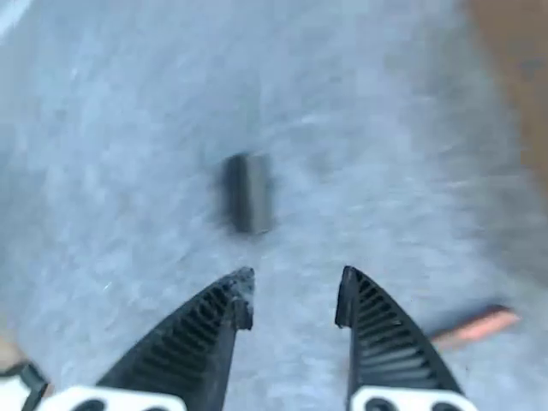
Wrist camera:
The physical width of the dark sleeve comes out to 22 millimeters.
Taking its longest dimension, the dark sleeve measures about 35 millimeters.
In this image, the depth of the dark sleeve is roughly 160 millimeters.
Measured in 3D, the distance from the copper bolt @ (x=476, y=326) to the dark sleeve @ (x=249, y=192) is 115 millimeters.
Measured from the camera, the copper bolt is 170 millimeters away.
